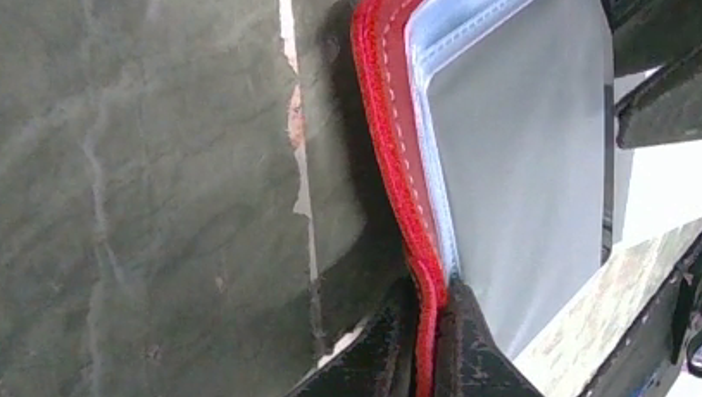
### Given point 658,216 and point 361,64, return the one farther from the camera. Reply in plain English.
Point 658,216 is the farther one.

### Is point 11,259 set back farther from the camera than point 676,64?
No

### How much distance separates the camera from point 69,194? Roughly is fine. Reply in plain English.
Estimated at 93 millimetres.

